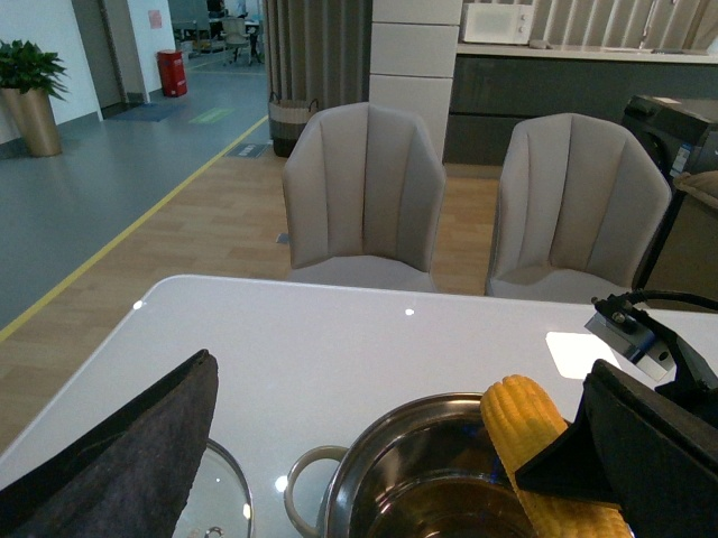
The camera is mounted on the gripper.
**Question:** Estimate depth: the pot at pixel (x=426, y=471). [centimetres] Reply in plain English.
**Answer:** In camera coordinates, the pot at pixel (x=426, y=471) has a depth of 38.8 centimetres.

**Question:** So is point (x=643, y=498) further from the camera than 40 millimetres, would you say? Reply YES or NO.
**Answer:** YES

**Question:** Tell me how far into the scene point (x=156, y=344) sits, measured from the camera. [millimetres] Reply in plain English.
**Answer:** Seen from the camera, point (x=156, y=344) lies at a depth of 668 millimetres.

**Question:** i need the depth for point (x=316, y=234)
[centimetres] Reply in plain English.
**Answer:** Point (x=316, y=234) sits 144.3 centimetres from the camera.

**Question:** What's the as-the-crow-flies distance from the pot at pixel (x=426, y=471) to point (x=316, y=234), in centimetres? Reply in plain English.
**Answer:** Going straight from the pot at pixel (x=426, y=471) to point (x=316, y=234) covers 111.3 centimetres.

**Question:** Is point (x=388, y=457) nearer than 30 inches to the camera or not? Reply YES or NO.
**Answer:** YES

